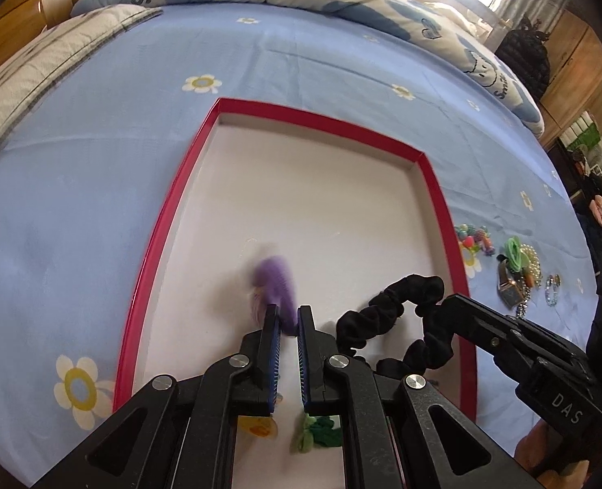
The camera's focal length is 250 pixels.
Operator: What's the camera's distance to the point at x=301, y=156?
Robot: Its depth is about 210 millimetres.
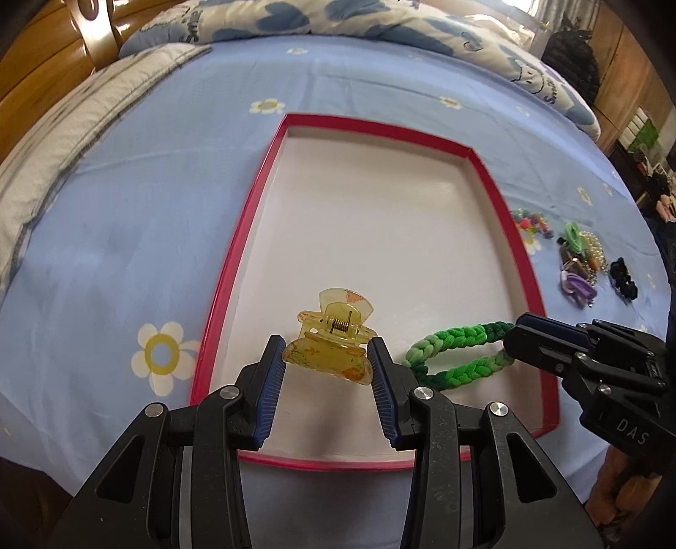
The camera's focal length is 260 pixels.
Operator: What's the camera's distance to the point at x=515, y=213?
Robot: Its depth is about 224 millimetres.
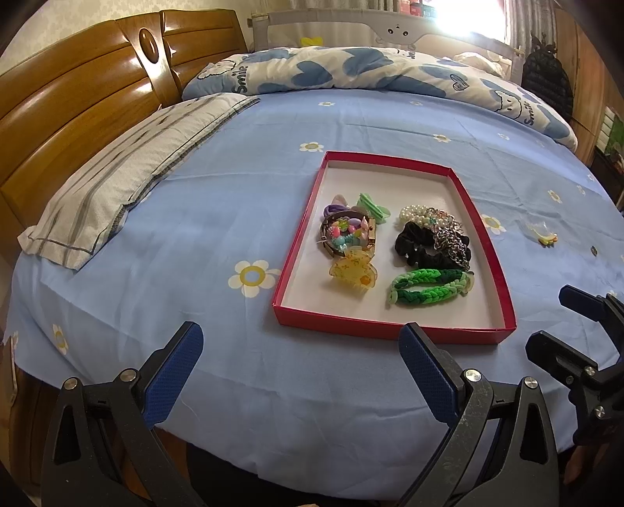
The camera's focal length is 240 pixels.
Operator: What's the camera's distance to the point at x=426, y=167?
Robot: Its depth is about 330 millimetres.
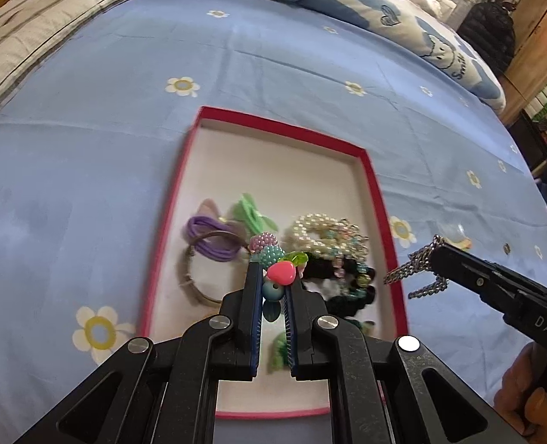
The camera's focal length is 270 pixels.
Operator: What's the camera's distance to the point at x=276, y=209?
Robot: Its depth is about 262 millimetres.
